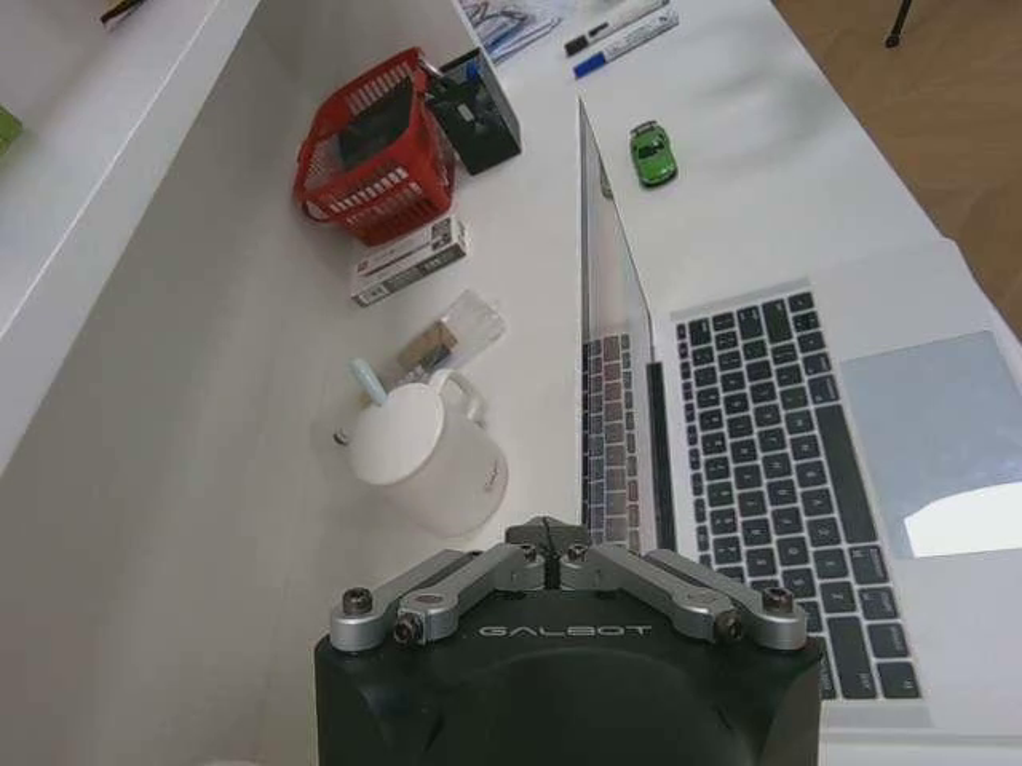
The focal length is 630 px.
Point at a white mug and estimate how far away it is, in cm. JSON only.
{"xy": [423, 454], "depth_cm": 42.5}
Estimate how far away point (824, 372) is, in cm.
41.4
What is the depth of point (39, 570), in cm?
37.7
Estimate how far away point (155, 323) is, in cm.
51.3
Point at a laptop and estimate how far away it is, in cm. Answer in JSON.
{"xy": [767, 477], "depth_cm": 39.1}
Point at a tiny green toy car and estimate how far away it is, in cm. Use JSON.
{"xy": [649, 152], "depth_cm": 62.8}
